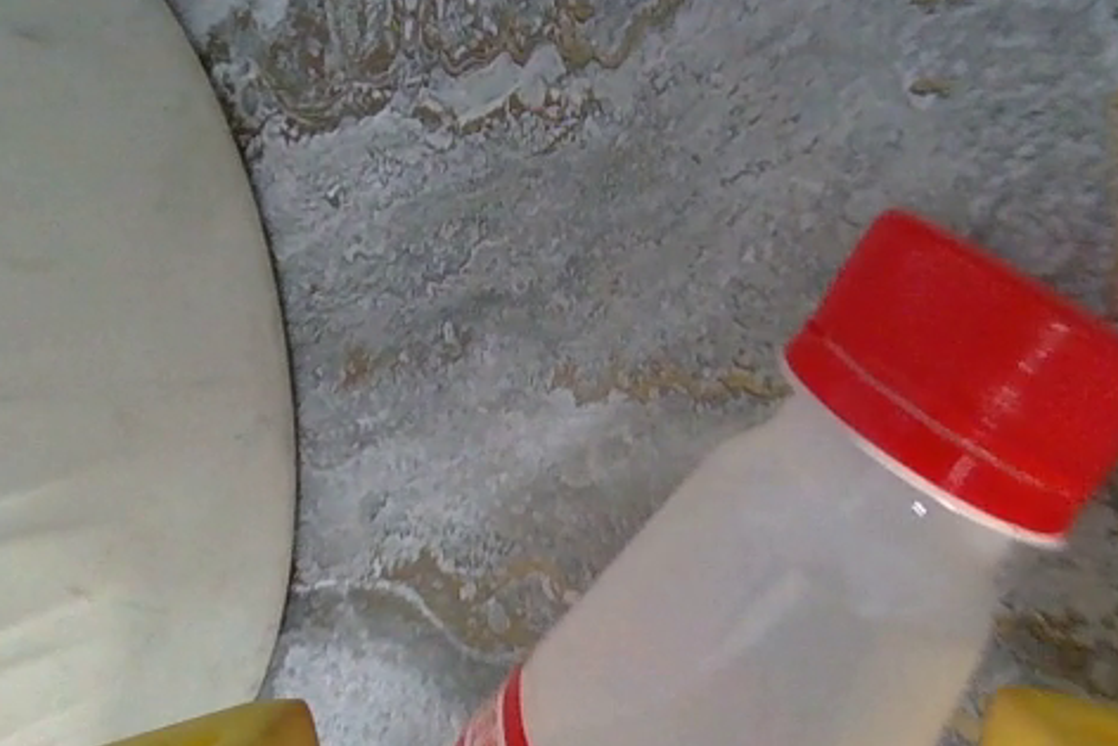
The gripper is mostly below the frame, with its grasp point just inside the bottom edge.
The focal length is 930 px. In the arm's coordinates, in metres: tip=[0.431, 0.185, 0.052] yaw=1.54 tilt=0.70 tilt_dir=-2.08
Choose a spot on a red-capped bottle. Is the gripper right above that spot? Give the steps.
Red-capped bottle: pixel (756, 673)
Spot straight below the gripper: (650, 741)
Offset right in the picture ≈ 0.014 m
Offset up in the picture ≈ 0.012 m
Picture right, in the arm's axes = (cos(yaw), sin(yaw)) = (cos(1.54), sin(1.54)) = (0.031, 1.000)
Picture up, in the arm's axes = (-sin(yaw), cos(yaw)) = (-1.000, 0.031)
Move = offset right * picture right + offset up * picture up = 0.014 * (0.031, 1.000) + 0.012 * (-1.000, 0.031) = (-0.012, 0.014) m
New position = tip + move = (0.431, 0.185) + (-0.012, 0.014) = (0.419, 0.199) m
Length of the move = sqrt((-0.012)^2 + 0.014^2) = 0.018 m
Lined up (within 0.02 m)? 0.018 < 0.02, so yes
